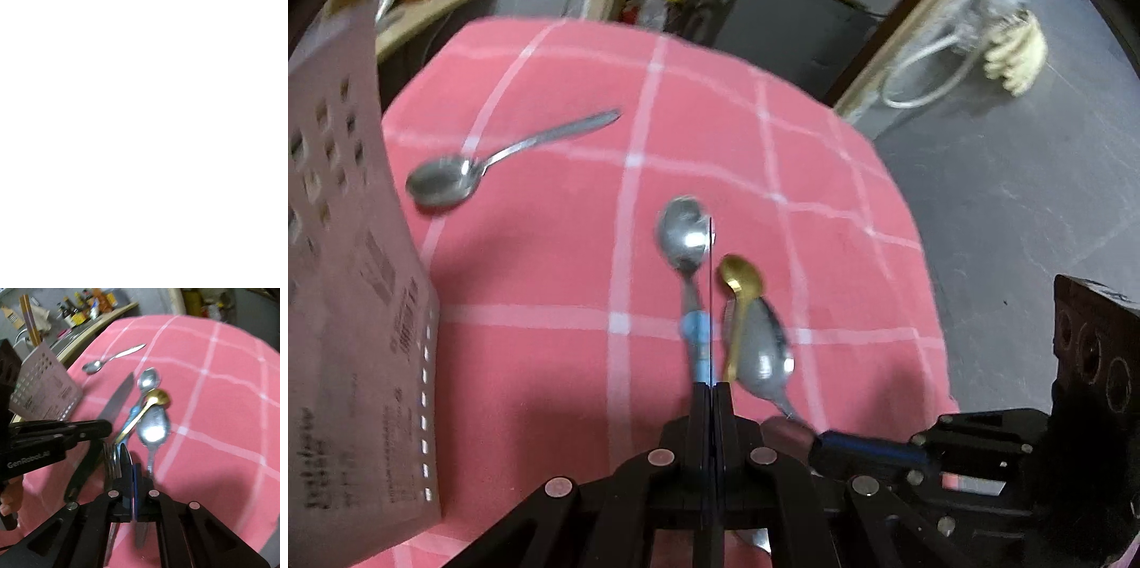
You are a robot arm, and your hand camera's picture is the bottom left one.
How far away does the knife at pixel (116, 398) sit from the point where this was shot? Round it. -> The depth is 20 cm.
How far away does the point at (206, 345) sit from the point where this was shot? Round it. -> The depth is 19 cm.
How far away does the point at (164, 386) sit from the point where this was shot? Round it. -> The depth is 18 cm.
